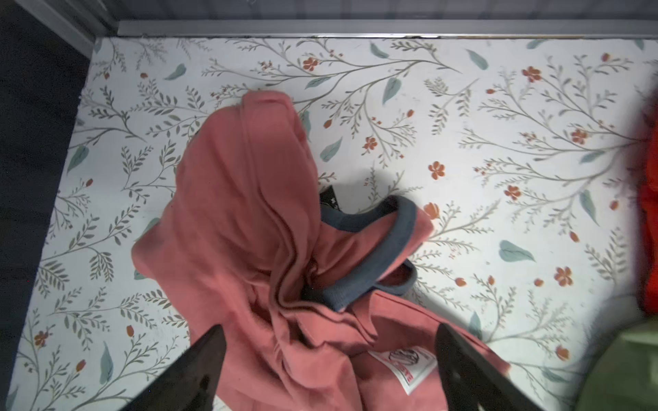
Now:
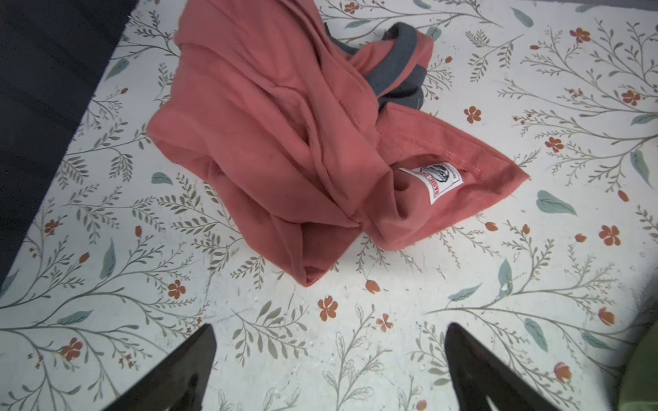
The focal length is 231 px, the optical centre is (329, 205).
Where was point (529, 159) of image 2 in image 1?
[491, 210]
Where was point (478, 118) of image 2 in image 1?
[442, 173]
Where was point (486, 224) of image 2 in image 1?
[456, 280]
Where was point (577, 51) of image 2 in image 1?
[530, 91]
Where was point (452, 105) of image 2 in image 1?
[417, 162]
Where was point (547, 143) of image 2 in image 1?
[506, 191]
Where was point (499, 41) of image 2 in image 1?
[457, 88]
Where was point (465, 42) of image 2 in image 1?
[425, 93]
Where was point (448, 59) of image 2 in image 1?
[410, 112]
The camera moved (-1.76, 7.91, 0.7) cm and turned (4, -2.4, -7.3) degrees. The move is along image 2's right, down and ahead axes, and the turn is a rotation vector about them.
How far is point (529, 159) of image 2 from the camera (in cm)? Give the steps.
Same point in image 1: (491, 210)
Lens distortion: small
With the camera's turn undone = (491, 210) rotated by (-4, 2.4, 7.3) degrees = (504, 249)
Parallax in y = 249 - 159 = 90 px
Pixels from centre = 249 - 205 = 44 px
Depth = (focal length * move down - pixels from centre * move ahead) / parallax = (231 * 7.91 - 44 * 0.7) / 90 = (1827.21 - 30.8) / 90 = 1796.41 / 90 = 20.0 cm
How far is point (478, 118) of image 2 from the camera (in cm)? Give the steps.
Same point in image 1: (442, 173)
Lens distortion: small
With the camera's turn undone = (442, 173) rotated by (-4, 2.4, 7.3) degrees = (456, 204)
Parallax in y = 204 - 118 = 86 px
Pixels from centre = 204 - 205 = -1 px
Depth = (focal length * move down - pixels from centre * move ahead) / parallax = (231 * 7.91 - (-1) * 0.7) / 86 = (1827.21 - (-0.7)) / 86 = 1827.91 / 86 = 21.3 cm
